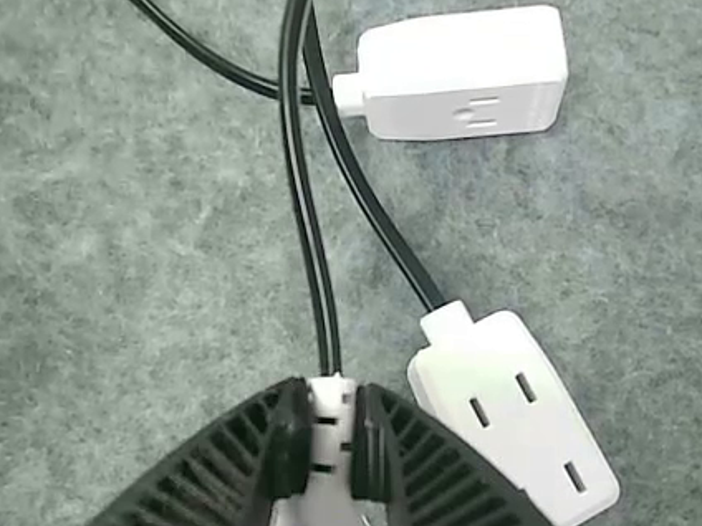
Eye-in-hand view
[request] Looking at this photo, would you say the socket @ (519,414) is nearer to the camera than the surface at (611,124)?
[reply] yes
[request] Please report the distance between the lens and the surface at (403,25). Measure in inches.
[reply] 7.3 inches
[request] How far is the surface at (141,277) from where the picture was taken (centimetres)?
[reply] 19.1 centimetres
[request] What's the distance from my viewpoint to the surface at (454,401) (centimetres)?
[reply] 16.9 centimetres
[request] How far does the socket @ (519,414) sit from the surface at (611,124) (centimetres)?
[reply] 9.0 centimetres
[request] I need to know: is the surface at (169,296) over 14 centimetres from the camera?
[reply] yes
